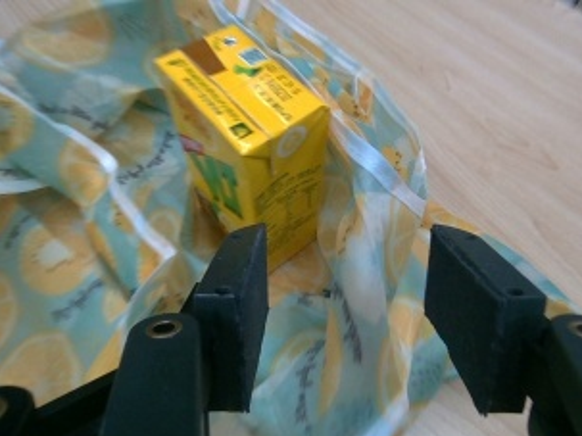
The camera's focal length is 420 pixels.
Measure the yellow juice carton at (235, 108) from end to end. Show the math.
True size ≈ 10.8 cm
Endpoints: (192, 43), (316, 229)
Size in pixels = √((316 - 192)² + (229 - 43)²) = 224 px
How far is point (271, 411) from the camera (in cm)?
19.2
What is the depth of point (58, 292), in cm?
21.6
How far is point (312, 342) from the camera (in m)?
0.21
